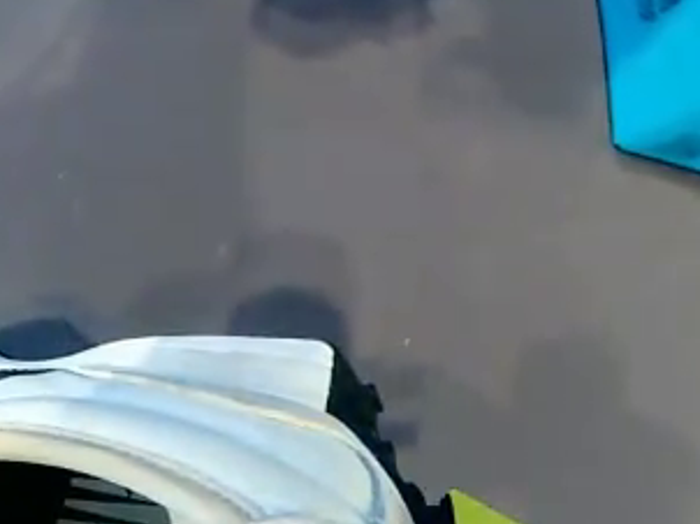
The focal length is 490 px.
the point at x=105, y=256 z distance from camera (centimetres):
26.5
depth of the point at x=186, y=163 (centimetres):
27.3
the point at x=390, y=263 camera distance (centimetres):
28.1
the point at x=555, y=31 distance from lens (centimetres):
30.6
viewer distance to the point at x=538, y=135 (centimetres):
29.7
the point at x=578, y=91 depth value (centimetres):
30.3
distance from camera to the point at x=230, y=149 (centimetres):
27.6
